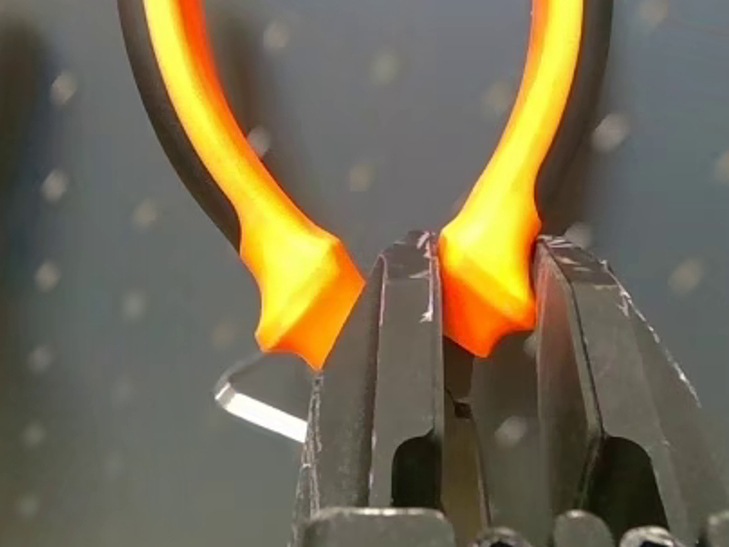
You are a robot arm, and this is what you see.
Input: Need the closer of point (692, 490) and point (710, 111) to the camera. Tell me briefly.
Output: point (692, 490)
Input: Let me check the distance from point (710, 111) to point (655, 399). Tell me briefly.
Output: ~8.2cm
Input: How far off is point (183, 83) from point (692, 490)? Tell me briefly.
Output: 9.6cm or so.
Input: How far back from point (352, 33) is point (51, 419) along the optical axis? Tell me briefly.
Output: Just about 5.5cm.
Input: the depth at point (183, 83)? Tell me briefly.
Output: 12.0cm.
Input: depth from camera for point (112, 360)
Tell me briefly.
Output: About 19.9cm.
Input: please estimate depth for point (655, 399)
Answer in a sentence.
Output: Point (655, 399) sits about 8.2cm away.
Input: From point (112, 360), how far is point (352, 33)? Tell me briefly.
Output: Somewhere around 10.9cm.
